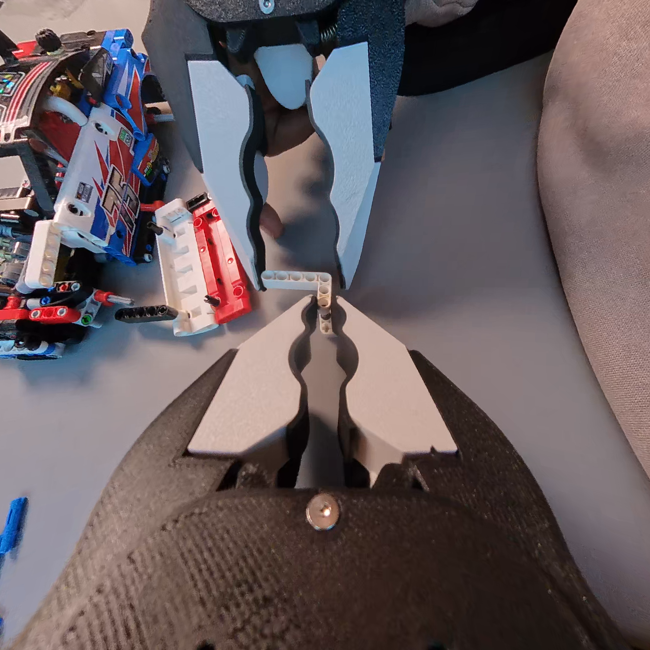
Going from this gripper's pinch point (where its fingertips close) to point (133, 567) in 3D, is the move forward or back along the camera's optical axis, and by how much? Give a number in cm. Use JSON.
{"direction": "back", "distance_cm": 10.9}

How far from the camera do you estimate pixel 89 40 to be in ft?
0.658

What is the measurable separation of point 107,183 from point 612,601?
0.335 meters

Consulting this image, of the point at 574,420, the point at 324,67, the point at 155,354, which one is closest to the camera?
the point at 324,67

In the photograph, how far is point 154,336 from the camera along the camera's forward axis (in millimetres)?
175

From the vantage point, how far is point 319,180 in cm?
20.3

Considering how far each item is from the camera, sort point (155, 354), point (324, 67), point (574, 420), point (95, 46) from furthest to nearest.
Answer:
point (95, 46) > point (155, 354) > point (574, 420) > point (324, 67)

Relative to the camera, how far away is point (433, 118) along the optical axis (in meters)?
0.211

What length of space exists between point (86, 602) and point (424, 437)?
0.067 meters

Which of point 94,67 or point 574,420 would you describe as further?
point 94,67

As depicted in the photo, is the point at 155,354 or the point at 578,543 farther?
the point at 155,354

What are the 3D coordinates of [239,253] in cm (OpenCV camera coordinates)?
(-4.7, -3.9, 14.8)

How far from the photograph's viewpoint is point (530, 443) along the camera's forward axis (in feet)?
0.449

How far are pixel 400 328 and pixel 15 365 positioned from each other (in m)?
0.246

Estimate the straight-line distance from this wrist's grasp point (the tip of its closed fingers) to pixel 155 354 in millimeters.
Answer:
112

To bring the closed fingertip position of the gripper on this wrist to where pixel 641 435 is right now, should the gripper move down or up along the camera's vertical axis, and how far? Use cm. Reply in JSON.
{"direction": "down", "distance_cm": 6.4}

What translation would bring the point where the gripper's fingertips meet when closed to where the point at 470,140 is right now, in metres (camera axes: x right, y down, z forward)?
(0.107, -0.122, 0.049)

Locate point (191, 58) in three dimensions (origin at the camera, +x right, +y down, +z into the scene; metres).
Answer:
(-0.054, -0.108, 0.111)

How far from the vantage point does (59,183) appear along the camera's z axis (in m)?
0.169

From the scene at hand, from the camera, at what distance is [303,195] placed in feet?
0.656

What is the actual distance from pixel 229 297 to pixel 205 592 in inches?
5.94

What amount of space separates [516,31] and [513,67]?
0.84 inches

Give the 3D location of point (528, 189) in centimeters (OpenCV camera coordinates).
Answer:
(13.8, -9.2, 18.4)

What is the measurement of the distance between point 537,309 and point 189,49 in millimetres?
210

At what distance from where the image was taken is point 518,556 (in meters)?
0.045

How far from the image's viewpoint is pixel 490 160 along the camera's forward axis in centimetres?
19.4

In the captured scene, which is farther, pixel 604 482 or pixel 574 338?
pixel 574 338
